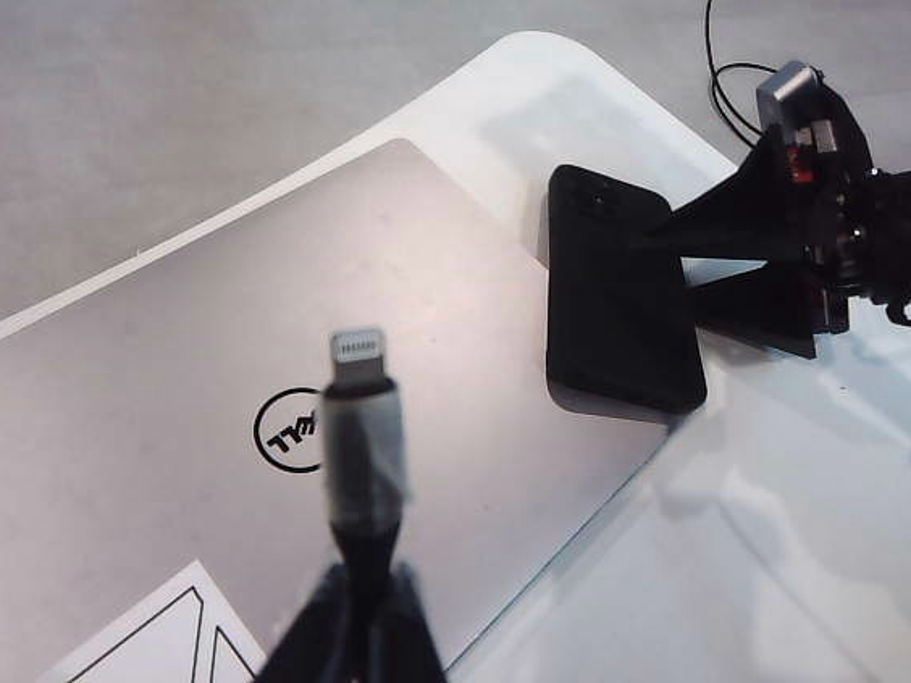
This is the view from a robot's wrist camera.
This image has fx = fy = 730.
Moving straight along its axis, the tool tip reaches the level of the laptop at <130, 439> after 17.6 centimetres.
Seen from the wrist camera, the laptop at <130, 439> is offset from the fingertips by 12.1 centimetres left.
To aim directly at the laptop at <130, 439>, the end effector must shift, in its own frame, down.
